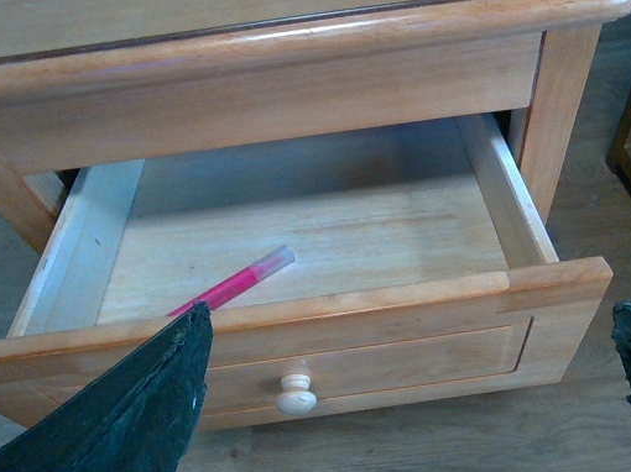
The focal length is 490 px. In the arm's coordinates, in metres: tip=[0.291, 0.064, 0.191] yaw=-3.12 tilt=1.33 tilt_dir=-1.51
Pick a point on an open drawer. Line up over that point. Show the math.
Open drawer: pixel (437, 346)
Spot straight below the gripper: (413, 407)
Offset right in the image ≈ 0.012 m
Offset up in the image ≈ 0.099 m
Image right, in the arm's axes = (cos(yaw), sin(yaw)) = (cos(-3.12), sin(-3.12)) = (-1.000, -0.022)
Image up, in the arm's axes = (-sin(yaw), cos(yaw)) = (0.022, -1.000)
Move = offset right · image right + offset up · image up = 0.012 · (-1.000, -0.022) + 0.099 · (0.022, -1.000) = (-0.010, -0.099) m
New position = tip + move = (0.291, 0.064) + (-0.010, -0.099) = (0.281, -0.035) m
Length of the move = √((-0.010)² + (-0.099)²) = 0.100 m
Lined up before moving (within 0.02 m)? 0.100 ≥ 0.02, so no
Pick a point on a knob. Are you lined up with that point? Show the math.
Knob: pixel (296, 399)
Spot straight below the gripper: (413, 407)
Offset right in the image ≈ -0.074 m
Offset up in the image ≈ 0.073 m
Image right, in the arm's axes = (cos(yaw), sin(yaw)) = (cos(-3.12), sin(-3.12)) = (-1.000, -0.022)
Image up, in the arm's axes = (-sin(yaw), cos(yaw)) = (0.022, -1.000)
Move = offset right · image right + offset up · image up = -0.074 · (-1.000, -0.022) + 0.073 · (0.022, -1.000) = (0.076, -0.071) m
New position = tip + move = (0.291, 0.064) + (0.076, -0.071) = (0.367, -0.007) m
Length of the move = √(0.076² + (-0.071)²) = 0.104 m
Lined up (within 0.02 m)? 0.104 ≥ 0.02, so no
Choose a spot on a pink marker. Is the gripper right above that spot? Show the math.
Pink marker: pixel (233, 281)
Spot straight below the gripper: (413, 407)
Offset right in the image ≈ -0.142 m
Offset up in the image ≈ 0.182 m
Image right, in the arm's axes = (cos(yaw), sin(yaw)) = (cos(-3.12), sin(-3.12)) = (-1.000, -0.022)
Image up, in the arm's axes = (-sin(yaw), cos(yaw)) = (0.022, -1.000)
Move = offset right · image right + offset up · image up = -0.142 · (-1.000, -0.022) + 0.182 · (0.022, -1.000) = (0.146, -0.179) m
New position = tip + move = (0.291, 0.064) + (0.146, -0.179) = (0.437, -0.115) m
Length of the move = √(0.146² + (-0.179)²) = 0.231 m
Lined up (within 0.02 m)? 0.231 ≥ 0.02, so no
